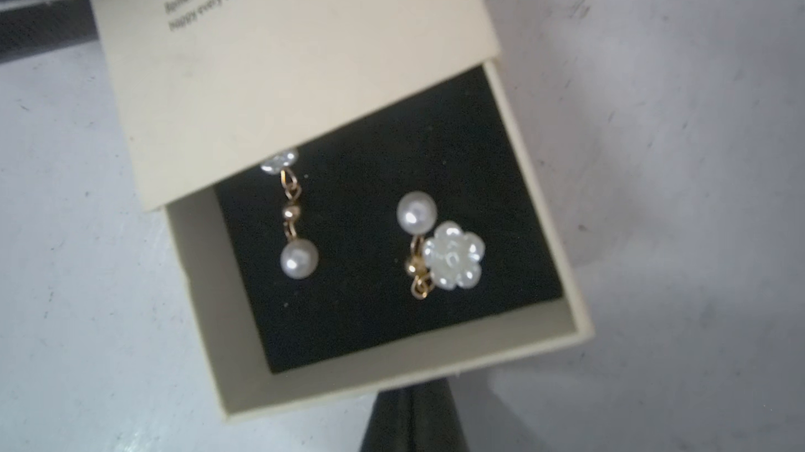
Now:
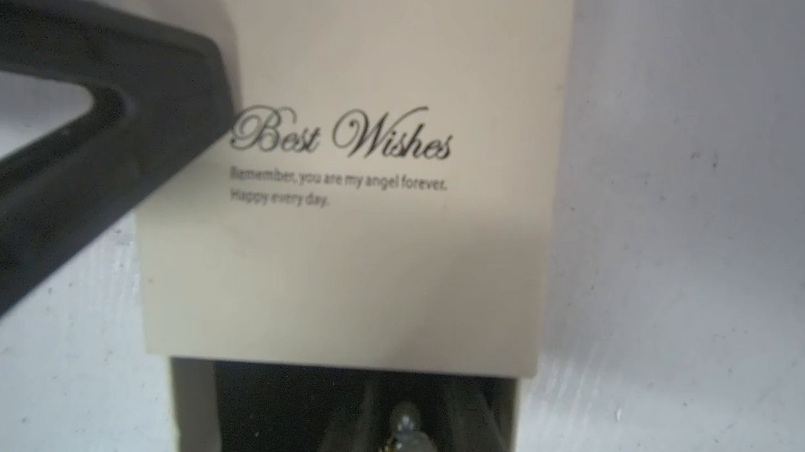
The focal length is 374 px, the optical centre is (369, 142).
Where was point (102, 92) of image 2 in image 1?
moved
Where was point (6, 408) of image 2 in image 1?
[65, 170]
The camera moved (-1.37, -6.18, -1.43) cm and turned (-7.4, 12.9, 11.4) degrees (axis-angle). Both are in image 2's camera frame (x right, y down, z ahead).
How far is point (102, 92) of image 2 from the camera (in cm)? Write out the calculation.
Same point in image 1: it moved, so can't triangulate
Depth: about 6.0 cm
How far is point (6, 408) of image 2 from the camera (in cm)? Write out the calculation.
Same point in image 1: (65, 170)
Lens distortion: small, but non-square pixels can throw off triangulation
Depth: about 11.9 cm
